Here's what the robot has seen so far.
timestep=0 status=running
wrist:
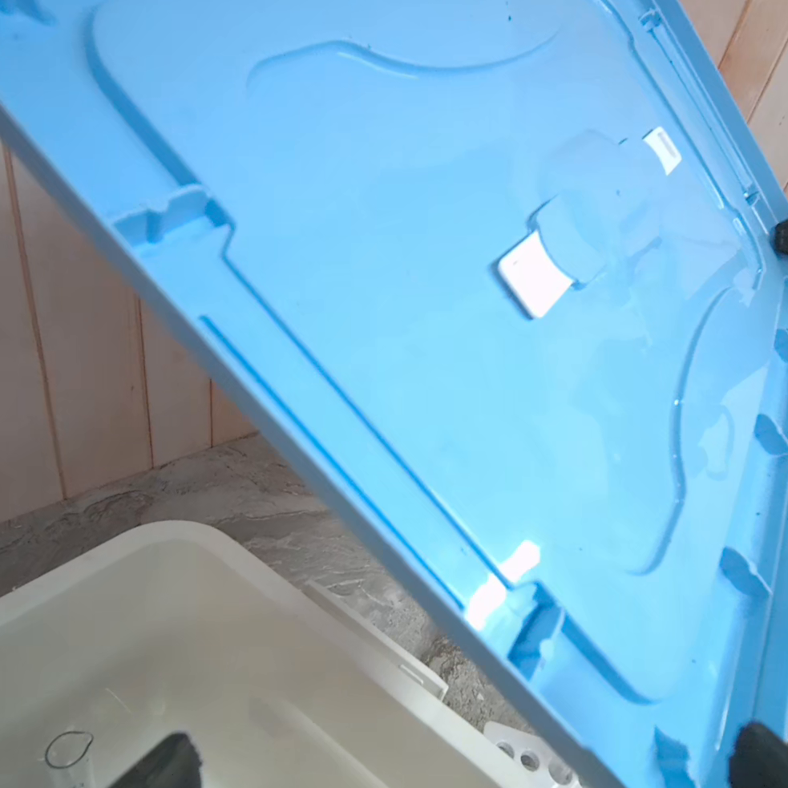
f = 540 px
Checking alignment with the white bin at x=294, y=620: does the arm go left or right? left
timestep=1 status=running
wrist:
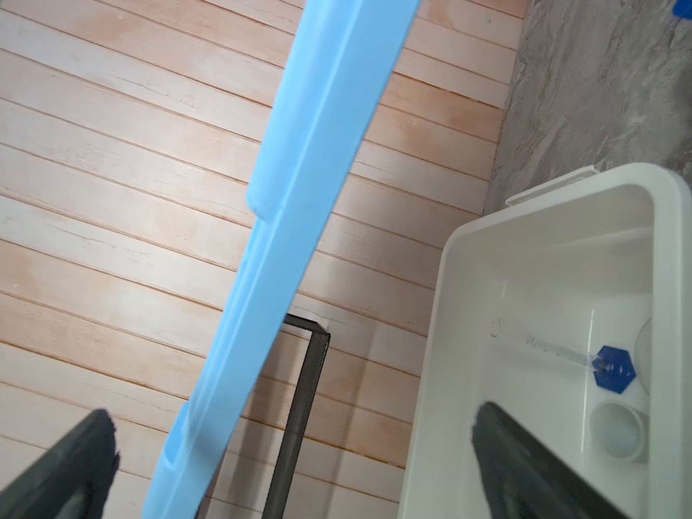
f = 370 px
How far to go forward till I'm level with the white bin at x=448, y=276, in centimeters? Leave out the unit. 27.1
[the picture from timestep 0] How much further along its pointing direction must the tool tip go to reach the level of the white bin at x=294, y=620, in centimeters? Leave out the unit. 13.6
